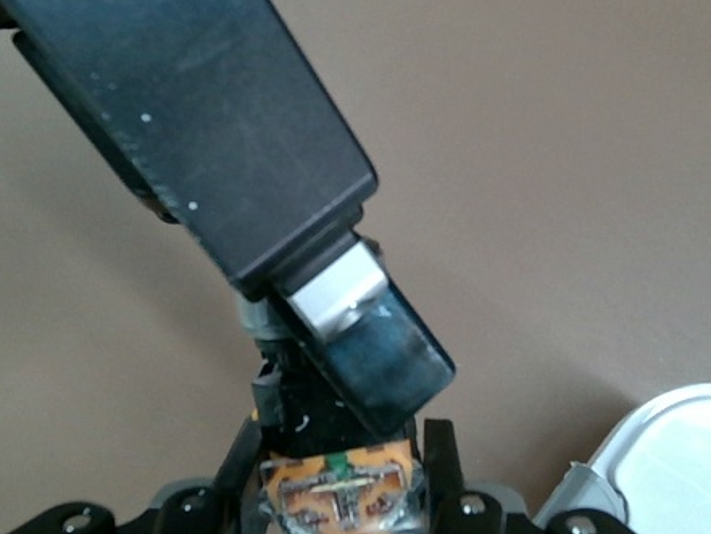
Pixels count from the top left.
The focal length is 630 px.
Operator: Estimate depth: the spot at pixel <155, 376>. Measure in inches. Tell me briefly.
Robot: The spot at pixel <155, 376> lies at roughly 22.1 in from the camera.
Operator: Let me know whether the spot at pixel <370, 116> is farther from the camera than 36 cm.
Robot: yes
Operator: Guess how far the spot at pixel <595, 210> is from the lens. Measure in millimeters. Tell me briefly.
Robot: The spot at pixel <595, 210> appears at a camera distance of 500 mm.
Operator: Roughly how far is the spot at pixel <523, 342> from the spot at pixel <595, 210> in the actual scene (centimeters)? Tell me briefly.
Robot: The distance from the spot at pixel <523, 342> to the spot at pixel <595, 210> is 12.5 cm.
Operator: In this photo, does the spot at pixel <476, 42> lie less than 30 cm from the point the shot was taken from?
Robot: no
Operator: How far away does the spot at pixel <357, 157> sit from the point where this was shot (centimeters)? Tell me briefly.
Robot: The camera is separated from the spot at pixel <357, 157> by 11.7 cm.
